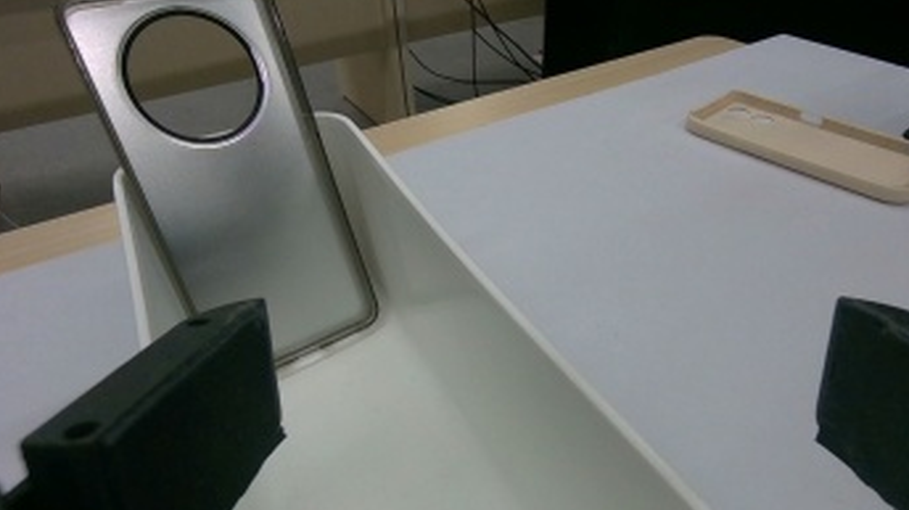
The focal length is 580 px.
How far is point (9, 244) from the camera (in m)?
0.40
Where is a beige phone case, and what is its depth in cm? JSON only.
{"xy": [862, 159], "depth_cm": 41.4}
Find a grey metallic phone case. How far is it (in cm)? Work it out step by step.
Position in the image: (236, 188)
Edge pixels: (139, 196), (313, 120)
Size in the image = √((313 - 139)² + (196 - 120)²) = 190 px
Actual size ≈ 7.8 cm
Depth = focal length · actual size / size in the image = 580 · 7.8 / 190 = 23.8 cm
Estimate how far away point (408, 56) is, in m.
1.72
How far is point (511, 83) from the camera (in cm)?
214.2
